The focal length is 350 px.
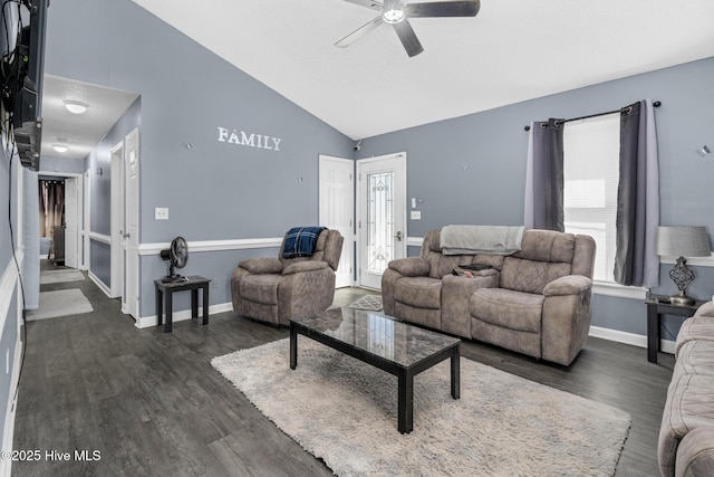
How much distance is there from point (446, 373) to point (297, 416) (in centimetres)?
114

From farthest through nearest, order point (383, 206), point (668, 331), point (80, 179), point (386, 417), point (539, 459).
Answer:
point (80, 179), point (383, 206), point (668, 331), point (386, 417), point (539, 459)

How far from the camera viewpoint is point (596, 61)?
312cm

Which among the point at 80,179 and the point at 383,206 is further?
the point at 80,179

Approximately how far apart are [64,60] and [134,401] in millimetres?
3087

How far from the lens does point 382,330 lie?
2.41 m

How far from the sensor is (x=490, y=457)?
1665 mm

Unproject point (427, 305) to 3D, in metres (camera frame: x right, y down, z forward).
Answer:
(0.71, 0.67, 3.51)

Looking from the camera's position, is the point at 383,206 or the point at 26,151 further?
the point at 383,206

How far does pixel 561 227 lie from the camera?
12.1 feet

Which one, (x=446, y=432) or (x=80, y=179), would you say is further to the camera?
(x=80, y=179)

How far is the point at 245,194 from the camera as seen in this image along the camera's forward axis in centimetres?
447

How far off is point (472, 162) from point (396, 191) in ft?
4.14

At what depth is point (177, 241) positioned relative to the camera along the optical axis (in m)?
3.67

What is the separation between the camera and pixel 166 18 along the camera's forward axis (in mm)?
3686

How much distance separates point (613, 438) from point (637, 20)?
288cm

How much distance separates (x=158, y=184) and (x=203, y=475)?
3086mm

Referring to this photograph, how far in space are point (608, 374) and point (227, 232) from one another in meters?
4.00

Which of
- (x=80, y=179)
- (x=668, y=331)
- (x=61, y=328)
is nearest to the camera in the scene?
(x=668, y=331)

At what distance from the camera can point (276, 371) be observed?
8.48ft

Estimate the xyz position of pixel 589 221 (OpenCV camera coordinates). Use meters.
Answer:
(2.37, -0.17, 3.58)

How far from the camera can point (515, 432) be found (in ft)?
6.08

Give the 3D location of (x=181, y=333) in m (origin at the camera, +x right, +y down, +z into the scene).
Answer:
(-1.75, 0.94, 3.50)
